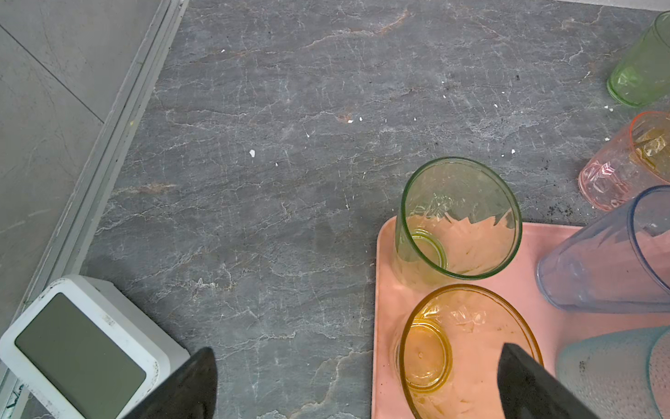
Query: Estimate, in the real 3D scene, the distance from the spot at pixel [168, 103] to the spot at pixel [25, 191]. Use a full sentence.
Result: The Euclidean distance from the spot at pixel [168, 103] to the spot at pixel [25, 191] measures 17.5 centimetres.
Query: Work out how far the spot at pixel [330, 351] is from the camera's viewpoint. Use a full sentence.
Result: The depth at the spot at pixel [330, 351] is 31.3 centimetres.
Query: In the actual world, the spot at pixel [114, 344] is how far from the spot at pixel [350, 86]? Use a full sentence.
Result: The straight-line distance between the spot at pixel [114, 344] and the spot at pixel [350, 86] is 36.4 centimetres.
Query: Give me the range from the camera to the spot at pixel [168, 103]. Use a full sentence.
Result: The camera is separated from the spot at pixel [168, 103] by 42.0 centimetres.
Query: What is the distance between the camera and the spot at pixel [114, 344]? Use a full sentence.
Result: The spot at pixel [114, 344] has a depth from the camera of 27.6 centimetres.
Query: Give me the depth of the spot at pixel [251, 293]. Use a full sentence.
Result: The z-distance from the camera to the spot at pixel [251, 293] is 33.4 centimetres.
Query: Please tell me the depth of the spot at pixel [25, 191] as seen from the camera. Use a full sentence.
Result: The spot at pixel [25, 191] appears at a camera distance of 37.5 centimetres.
